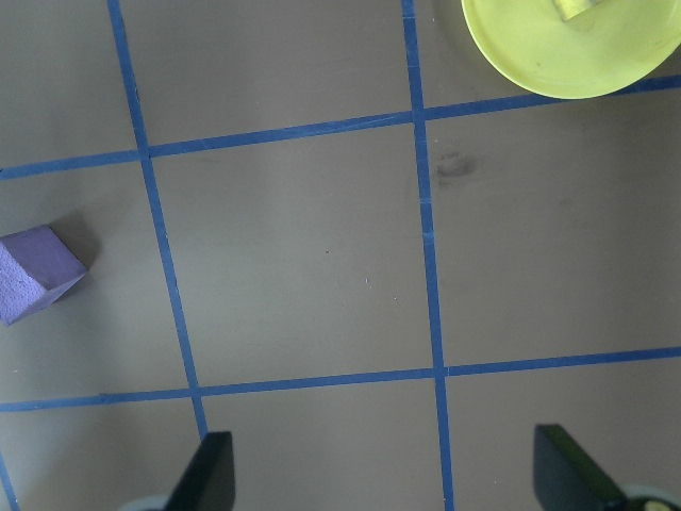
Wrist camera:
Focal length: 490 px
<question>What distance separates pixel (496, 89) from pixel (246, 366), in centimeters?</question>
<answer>around 34.0 centimeters</answer>
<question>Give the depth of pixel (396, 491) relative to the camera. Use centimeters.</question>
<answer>around 50.8 centimeters</answer>
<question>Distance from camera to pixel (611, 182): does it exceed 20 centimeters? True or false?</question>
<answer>true</answer>
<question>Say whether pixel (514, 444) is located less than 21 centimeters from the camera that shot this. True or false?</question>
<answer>false</answer>
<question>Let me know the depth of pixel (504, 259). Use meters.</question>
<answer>around 0.437 meters</answer>
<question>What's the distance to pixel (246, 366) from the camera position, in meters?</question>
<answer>around 0.483 meters</answer>
